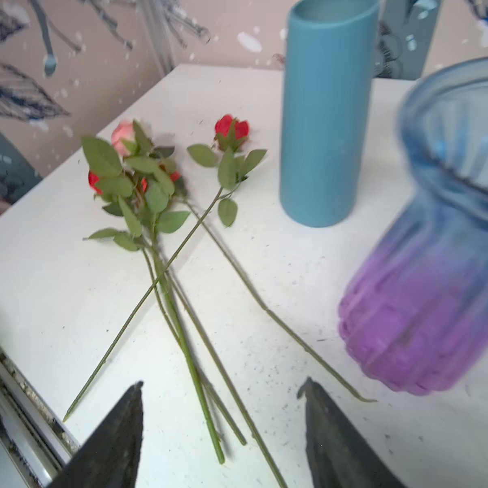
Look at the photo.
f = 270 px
- If a flash went off at the camera, which object would its light reach last, the teal cylinder vase seen at (331, 33) or the thin stem seen at (177, 288)?
A: the thin stem
B: the teal cylinder vase
- A
- After a quarter turn clockwise of the image, which of the thin stem seen at (177, 288) or the teal cylinder vase seen at (331, 33) lies closer to the right edge?
A: the teal cylinder vase
B: the thin stem
- A
- Suppose the picture is rotated 180 degrees. Which side of the gripper would the teal cylinder vase seen at (331, 33) then be on, right or left?
A: left
B: right
- A
- If the photo were rotated 180 degrees, would the thin stem seen at (177, 288) be to the right or left of the teal cylinder vase seen at (331, 33)?
A: left
B: right
- B
- In top-left-origin pixel coordinates, is the y of the teal cylinder vase seen at (331, 33) minus the y of the thin stem seen at (177, 288) negative or positive?
A: positive
B: negative
- B
